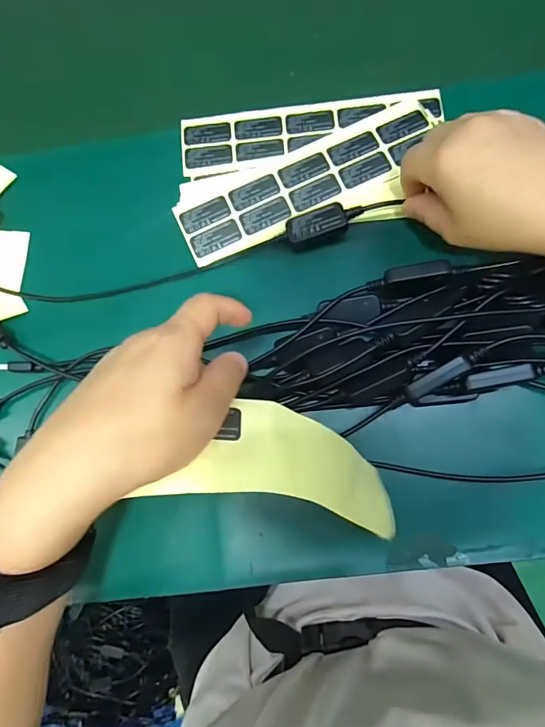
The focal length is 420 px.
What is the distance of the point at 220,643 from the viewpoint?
15.25 inches

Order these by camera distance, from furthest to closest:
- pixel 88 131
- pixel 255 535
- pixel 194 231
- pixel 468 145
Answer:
pixel 88 131 > pixel 194 231 > pixel 255 535 > pixel 468 145

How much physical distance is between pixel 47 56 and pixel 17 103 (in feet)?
0.299

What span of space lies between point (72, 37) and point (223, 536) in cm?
78.0

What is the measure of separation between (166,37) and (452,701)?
0.929m

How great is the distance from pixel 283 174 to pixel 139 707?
968mm

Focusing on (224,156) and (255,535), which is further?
(224,156)

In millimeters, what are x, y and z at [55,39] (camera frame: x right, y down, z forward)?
(-331, -495, 647)

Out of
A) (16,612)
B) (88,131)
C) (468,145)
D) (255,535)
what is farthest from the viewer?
(88,131)

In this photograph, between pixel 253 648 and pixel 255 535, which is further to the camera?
pixel 253 648

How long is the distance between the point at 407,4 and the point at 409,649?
0.878 metres

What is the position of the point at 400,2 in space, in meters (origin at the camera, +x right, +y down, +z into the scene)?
(0.208, -0.585, 0.687)

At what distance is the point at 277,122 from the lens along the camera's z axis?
0.335 metres

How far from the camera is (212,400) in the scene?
0.640 feet

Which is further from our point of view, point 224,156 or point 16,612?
point 224,156

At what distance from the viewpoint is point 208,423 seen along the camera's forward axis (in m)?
0.193

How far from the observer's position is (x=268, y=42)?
2.481 ft

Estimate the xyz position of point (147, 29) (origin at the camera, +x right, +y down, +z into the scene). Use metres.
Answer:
(-0.209, -0.560, 0.710)

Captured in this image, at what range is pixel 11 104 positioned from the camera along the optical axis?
2.046 ft

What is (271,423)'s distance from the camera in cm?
22.4

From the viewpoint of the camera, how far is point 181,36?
734 mm

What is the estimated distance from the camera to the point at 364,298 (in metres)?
0.290

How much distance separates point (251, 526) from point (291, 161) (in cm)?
26.7
